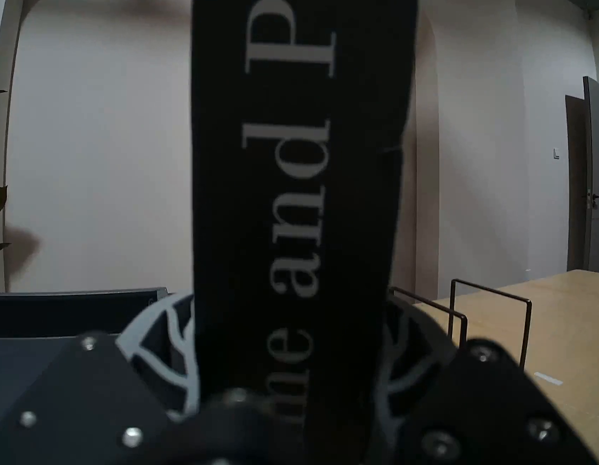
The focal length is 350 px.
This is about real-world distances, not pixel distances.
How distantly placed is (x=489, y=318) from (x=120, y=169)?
1.416 m

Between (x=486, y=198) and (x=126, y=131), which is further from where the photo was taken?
(x=486, y=198)

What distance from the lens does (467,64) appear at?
75.65 inches

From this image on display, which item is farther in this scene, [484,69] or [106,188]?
[484,69]

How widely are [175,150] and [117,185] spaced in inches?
11.48

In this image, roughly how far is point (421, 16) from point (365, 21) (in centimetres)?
222.9

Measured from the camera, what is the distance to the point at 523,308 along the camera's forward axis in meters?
0.756

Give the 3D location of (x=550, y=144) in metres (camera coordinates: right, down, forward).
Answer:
(2.181, -0.716, 2.742)

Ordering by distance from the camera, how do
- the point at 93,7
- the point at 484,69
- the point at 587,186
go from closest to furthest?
1. the point at 93,7
2. the point at 484,69
3. the point at 587,186

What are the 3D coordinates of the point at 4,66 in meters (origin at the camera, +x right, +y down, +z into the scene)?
(-1.147, -0.616, 1.073)

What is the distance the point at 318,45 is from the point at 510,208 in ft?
8.298

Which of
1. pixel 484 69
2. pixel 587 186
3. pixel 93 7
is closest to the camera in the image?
pixel 93 7

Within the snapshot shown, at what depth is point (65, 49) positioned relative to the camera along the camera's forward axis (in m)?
1.233

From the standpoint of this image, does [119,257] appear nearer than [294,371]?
No

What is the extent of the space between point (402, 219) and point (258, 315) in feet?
6.818

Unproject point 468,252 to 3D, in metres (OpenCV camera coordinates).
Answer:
(1.000, 0.129, 2.030)

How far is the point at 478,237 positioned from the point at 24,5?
262.3cm

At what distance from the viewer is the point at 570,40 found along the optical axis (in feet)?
9.466

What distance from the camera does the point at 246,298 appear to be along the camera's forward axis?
0.064 meters

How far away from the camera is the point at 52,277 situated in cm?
133.6

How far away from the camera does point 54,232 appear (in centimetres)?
131.9

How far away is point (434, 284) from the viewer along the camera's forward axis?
1.953 m

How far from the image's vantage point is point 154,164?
1.449m
